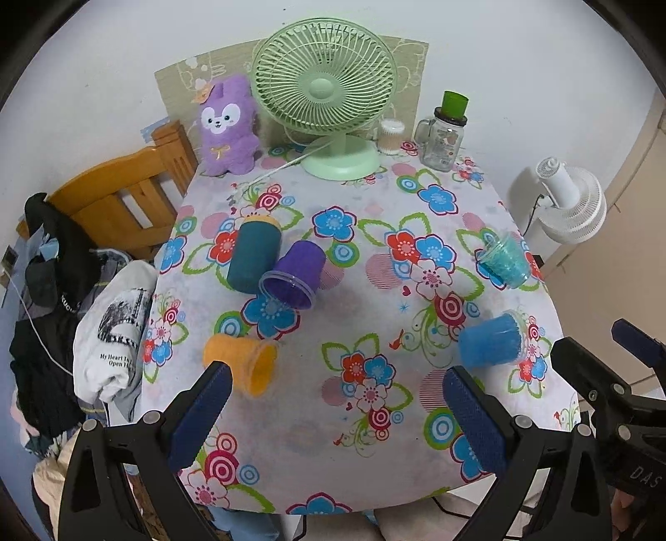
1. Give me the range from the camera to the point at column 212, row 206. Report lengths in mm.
It's roughly 459 mm from the lens.
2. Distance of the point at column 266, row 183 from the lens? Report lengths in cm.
Depth: 48.6 cm.
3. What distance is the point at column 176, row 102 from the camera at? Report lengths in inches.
15.1 in from the camera.
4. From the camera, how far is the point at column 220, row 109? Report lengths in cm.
38.7 cm from the camera.
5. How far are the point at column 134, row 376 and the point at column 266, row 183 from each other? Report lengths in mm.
Just about 504 mm.
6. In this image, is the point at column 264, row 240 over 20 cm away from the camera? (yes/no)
yes
